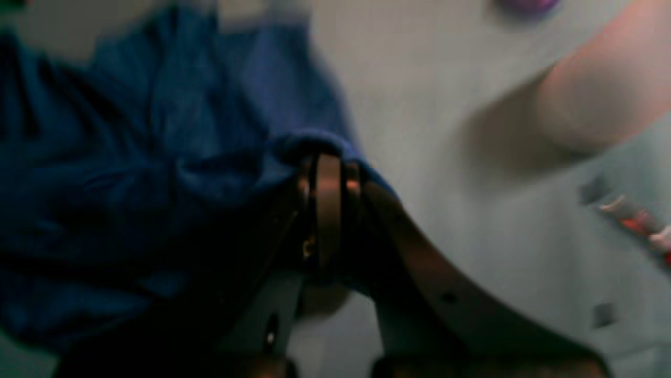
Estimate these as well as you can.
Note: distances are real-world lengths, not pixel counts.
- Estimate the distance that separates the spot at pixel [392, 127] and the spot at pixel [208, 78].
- 15.2 centimeters
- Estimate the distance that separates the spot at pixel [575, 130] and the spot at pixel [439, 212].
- 12.5 centimeters
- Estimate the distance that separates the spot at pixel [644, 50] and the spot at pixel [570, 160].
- 8.7 centimeters
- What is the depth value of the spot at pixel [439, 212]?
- 22.2 centimeters
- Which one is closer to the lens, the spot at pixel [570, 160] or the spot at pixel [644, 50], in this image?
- The spot at pixel [644, 50]
